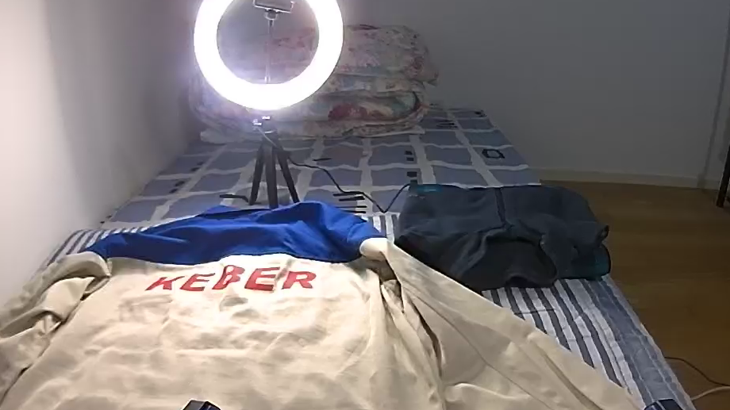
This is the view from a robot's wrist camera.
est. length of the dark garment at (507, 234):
313 mm.
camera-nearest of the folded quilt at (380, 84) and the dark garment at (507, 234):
The dark garment.
